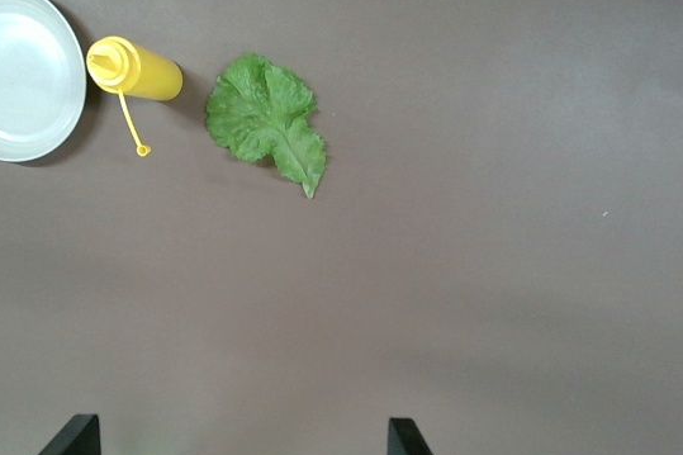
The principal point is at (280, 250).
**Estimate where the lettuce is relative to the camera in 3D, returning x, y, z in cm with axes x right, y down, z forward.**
(-2.4, -16.2, 54.9)

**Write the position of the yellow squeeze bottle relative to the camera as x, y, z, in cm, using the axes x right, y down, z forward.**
(-13.7, -15.9, 41.8)

